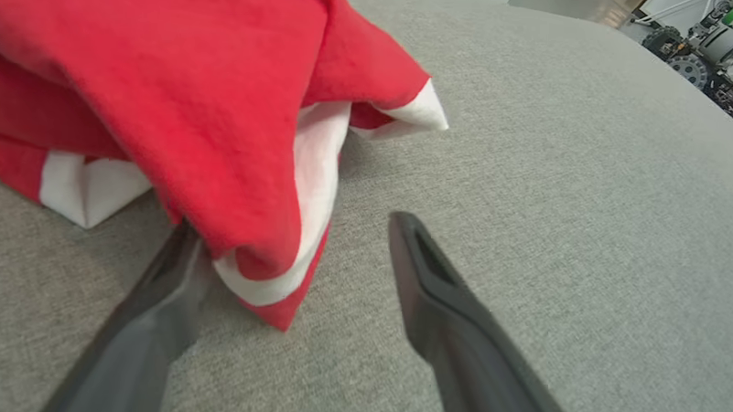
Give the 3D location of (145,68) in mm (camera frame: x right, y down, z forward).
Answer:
(-48, -30, 90)

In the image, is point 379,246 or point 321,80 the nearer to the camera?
point 321,80

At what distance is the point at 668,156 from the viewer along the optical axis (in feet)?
1.38

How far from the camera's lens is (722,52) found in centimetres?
227.8

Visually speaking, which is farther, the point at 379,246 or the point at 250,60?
the point at 379,246

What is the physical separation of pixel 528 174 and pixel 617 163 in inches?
4.47

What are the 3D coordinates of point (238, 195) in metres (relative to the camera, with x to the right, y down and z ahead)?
(-0.026, -0.002, 0.090)

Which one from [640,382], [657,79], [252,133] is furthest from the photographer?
[657,79]

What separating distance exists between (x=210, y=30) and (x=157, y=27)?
0.01 metres

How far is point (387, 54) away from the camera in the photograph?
0.15 metres

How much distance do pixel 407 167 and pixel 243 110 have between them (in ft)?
0.47

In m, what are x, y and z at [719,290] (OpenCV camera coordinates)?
(0.218, 0.052, 0.317)

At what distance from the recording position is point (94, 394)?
6.0cm

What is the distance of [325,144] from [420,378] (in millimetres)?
85

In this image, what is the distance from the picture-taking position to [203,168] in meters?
0.09

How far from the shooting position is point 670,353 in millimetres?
247

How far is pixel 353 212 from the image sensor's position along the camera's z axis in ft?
0.63

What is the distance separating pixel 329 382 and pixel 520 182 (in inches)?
7.01

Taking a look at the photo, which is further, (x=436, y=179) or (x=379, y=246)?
(x=436, y=179)

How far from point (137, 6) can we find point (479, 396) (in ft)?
0.37

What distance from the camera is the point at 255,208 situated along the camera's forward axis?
92mm

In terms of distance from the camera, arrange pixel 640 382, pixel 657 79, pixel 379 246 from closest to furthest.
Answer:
1. pixel 379 246
2. pixel 640 382
3. pixel 657 79

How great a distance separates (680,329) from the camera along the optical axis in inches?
10.45
